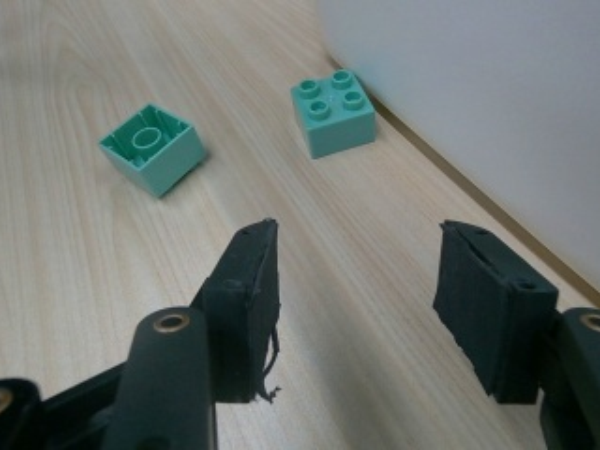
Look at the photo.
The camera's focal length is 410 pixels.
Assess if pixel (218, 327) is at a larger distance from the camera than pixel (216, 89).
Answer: No
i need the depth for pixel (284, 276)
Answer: 6.3 inches
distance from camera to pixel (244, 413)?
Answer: 5.2 inches
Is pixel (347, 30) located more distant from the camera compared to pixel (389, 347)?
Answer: Yes
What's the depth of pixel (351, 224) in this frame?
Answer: 6.6 inches
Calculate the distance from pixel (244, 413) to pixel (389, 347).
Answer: 2.1 inches
